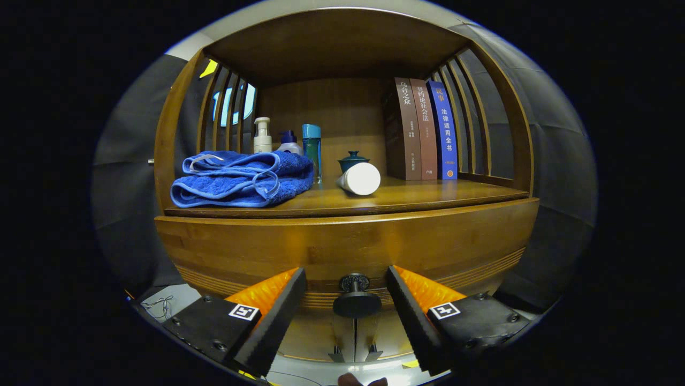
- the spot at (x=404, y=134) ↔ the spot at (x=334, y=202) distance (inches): 10
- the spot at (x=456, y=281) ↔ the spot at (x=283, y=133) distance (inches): 17
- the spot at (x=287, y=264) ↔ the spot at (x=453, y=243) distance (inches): 6
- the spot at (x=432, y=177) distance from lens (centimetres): 33
